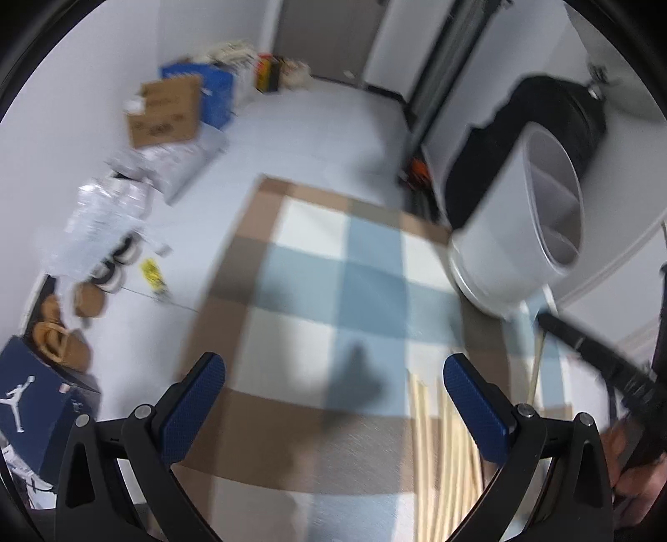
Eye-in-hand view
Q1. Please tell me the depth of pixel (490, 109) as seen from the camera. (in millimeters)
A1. Around 611 mm

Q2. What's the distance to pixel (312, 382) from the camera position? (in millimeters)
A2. Around 166 mm

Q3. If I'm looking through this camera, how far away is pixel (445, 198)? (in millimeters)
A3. Around 576 mm

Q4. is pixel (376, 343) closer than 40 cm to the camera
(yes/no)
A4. Yes

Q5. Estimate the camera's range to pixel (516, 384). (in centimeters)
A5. Around 20.2 cm

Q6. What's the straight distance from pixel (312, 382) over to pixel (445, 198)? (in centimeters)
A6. Around 57.9 cm

